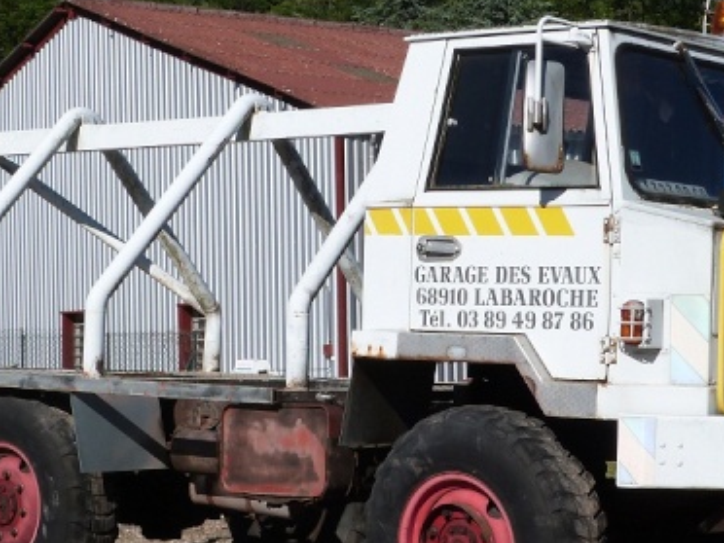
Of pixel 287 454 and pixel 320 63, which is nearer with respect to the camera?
pixel 287 454

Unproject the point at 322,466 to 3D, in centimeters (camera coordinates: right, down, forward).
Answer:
(-20, 96, 899)

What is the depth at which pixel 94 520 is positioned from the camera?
388 inches

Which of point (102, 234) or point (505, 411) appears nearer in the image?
point (505, 411)

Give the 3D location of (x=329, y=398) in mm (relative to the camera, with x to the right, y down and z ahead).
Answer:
(-161, 635, 9163)

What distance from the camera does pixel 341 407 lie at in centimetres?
901

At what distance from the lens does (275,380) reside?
10145mm

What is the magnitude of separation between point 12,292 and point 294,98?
29.1 ft

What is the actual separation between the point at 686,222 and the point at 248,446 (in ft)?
9.20

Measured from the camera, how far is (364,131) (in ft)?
30.1

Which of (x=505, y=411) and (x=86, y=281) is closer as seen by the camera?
(x=505, y=411)

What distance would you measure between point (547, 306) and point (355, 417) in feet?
4.03

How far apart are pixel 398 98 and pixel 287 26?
2198cm

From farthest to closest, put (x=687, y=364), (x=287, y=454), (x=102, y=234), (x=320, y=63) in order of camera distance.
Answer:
(x=320, y=63) > (x=102, y=234) > (x=287, y=454) > (x=687, y=364)

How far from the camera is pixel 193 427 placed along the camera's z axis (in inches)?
384

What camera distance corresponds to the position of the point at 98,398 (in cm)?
986

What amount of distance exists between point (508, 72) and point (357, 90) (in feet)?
52.5

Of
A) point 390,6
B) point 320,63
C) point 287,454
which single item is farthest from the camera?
point 390,6

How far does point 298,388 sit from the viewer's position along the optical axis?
924 cm

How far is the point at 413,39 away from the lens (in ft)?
28.7

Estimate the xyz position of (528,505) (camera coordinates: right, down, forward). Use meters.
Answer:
(0.72, 1.00, 7.81)

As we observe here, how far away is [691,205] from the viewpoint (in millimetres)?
8127

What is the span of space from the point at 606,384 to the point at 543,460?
42 centimetres
